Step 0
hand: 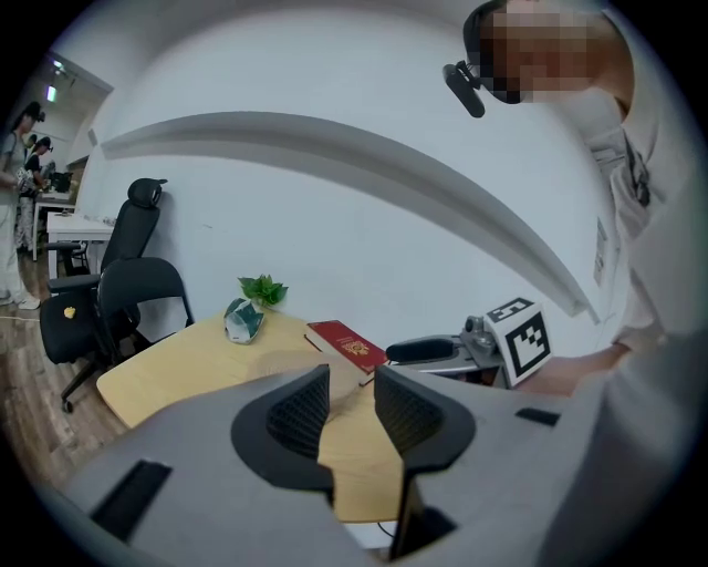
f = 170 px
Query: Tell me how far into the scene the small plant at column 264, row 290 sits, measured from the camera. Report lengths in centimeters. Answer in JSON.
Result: {"estimate_cm": 63}
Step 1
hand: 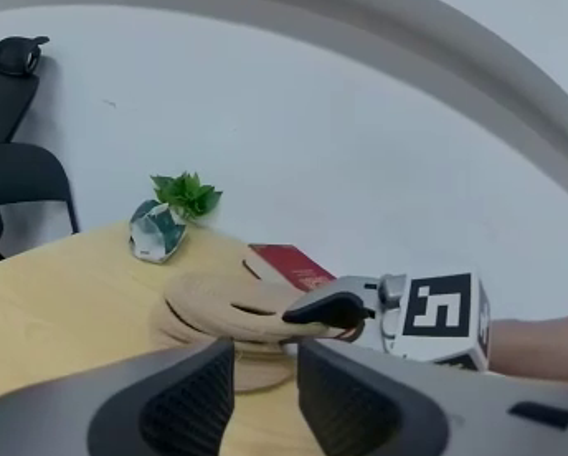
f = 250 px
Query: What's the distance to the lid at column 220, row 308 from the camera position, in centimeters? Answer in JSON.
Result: {"estimate_cm": 28}
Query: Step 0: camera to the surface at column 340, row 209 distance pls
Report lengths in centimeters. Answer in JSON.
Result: {"estimate_cm": 64}
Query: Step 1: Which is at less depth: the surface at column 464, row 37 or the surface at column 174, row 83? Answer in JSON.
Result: {"estimate": "surface at column 464, row 37"}
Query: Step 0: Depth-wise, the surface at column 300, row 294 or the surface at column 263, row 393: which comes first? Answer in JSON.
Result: {"estimate": "surface at column 263, row 393"}
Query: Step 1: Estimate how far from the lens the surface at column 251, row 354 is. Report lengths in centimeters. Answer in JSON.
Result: {"estimate_cm": 27}
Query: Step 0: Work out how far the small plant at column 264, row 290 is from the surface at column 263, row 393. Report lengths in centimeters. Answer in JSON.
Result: {"estimate_cm": 66}
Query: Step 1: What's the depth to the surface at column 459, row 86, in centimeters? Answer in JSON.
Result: {"estimate_cm": 56}
